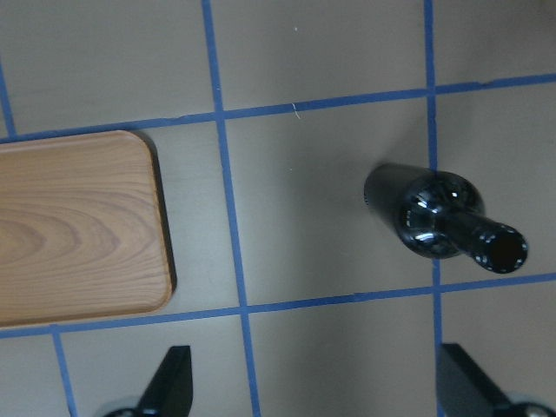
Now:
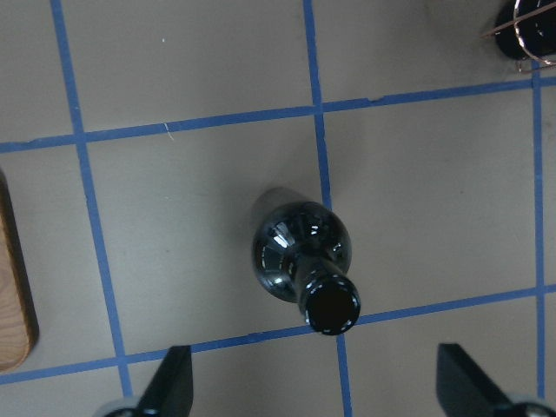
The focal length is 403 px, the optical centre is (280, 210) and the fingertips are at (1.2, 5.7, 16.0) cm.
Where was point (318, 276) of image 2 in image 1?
[487, 229]
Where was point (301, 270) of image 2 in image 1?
[459, 227]
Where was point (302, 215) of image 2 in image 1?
[441, 183]
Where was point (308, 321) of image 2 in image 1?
[485, 264]
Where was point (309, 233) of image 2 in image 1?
[451, 198]
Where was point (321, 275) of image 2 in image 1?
[490, 228]
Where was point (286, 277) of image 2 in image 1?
[438, 233]
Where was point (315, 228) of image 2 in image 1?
[455, 195]
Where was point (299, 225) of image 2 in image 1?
[441, 192]
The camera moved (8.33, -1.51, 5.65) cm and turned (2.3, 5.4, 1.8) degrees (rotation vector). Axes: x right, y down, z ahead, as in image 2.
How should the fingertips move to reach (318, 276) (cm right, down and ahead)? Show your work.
In image 1: (487, 229)
Lens distortion: small
Without the rotation = (487, 229) rotated by (-2.3, -5.4, -1.8) degrees = (442, 238)
Shift in x = 442 - 318 = 124 px
Pixels from centre = 442 - 280 = 162 px
Depth = (focal length × move right - pixels from centre × move ahead) / shift = (403 × 8.33 - 162 × 5.65) / 124 = (3356.99 - 915.3) / 124 = 2441.69 / 124 = 19.7 cm
Right of the camera = (x - centre x) × depth / focal length = (318 - 280) × 19.7 / 403 = 1.9 cm
Down from the camera = (y - centre y) × depth / focal length = (276 - 210) × 19.7 / 403 = 3.2 cm
From the fingertips = (right, down, depth) - fingertips = (1.9, 3.2, 19.7) - (1.2, 5.7, 16.0) = (0.7, -2.5, 3.7) cm
If I closed now, would that point be between the fingertips? no
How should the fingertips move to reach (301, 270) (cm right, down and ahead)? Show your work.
In image 1: (459, 227)
Lens distortion: small
Without the rotation = (459, 227) rotated by (-2.3, -5.4, -1.8) degrees = (416, 237)
Shift in x = 416 - 301 = 115 px
Pixels from centre = 416 - 280 = 136 px
Depth = (focal length × move right - pixels from centre × move ahead) / shift = (403 × 8.33 - 136 × 5.65) / 115 = (3356.99 - 768.4) / 115 = 2588.59 / 115 = 22.5 cm
Right of the camera = (x - centre x) × depth / focal length = (301 - 280) × 22.5 / 403 = 1.2 cm
Down from the camera = (y - centre y) × depth / focal length = (270 - 210) × 22.5 / 403 = 3.3 cm
From the fingertips = (right, down, depth) - fingertips = (1.2, 3.3, 22.5) - (1.2, 5.7, 16.0) = (0.0, -2.4, 6.5) cm
If I closed now, would that point be between the fingertips? no
